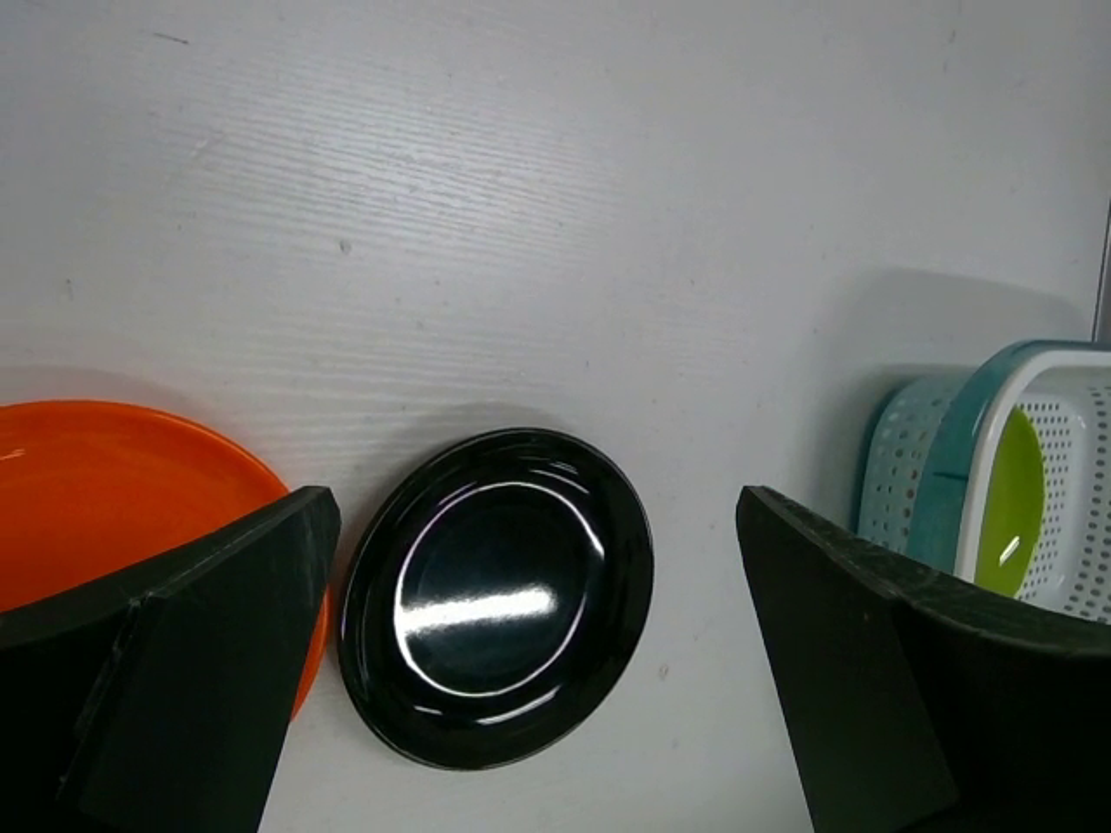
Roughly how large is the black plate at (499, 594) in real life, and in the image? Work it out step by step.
True size ≈ 14.9 cm
Opposite edges: (403, 753), (588, 445)
Size in pixels = sqrt((588 - 403)^2 + (753 - 445)^2) = 359 px
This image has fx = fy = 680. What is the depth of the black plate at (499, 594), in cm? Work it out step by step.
Distance from the camera = focal length * true size / size in pixels = 680 * 14.9 / 359 = 28.2 cm
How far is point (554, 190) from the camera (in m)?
0.296
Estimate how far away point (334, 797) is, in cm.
27.8
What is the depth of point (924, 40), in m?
0.414
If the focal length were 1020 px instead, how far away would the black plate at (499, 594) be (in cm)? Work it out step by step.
Distance from the camera = focal length * true size / size in pixels = 1020 * 14.9 / 359 = 42.3 cm
